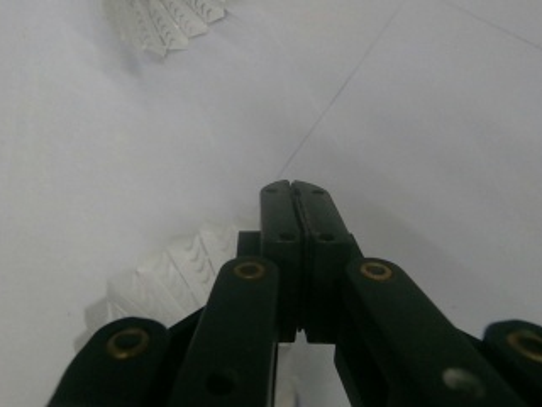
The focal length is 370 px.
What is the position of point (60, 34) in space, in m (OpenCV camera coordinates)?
(-0.110, -0.088, 0.187)

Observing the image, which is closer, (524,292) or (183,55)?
(524,292)

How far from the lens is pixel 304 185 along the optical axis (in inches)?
4.72

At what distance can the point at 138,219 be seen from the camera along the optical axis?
0.164m

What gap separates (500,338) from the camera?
0.058 metres

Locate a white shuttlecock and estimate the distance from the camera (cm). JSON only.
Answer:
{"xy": [160, 282], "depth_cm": 15.6}

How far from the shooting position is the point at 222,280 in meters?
0.071

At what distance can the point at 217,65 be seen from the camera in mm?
178

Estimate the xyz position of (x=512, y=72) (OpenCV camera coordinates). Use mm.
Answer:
(110, -60, 169)

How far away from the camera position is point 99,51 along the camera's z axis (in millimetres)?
184

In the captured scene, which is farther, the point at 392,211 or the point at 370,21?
the point at 370,21

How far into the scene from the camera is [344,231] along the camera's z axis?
0.086 metres

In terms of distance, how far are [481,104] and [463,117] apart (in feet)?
0.036

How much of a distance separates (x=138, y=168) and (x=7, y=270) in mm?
74

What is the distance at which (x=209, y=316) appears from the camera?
6.1 centimetres

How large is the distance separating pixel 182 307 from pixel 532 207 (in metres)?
0.152

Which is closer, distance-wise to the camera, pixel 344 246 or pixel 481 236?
pixel 344 246

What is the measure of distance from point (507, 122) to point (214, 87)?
13.4 centimetres
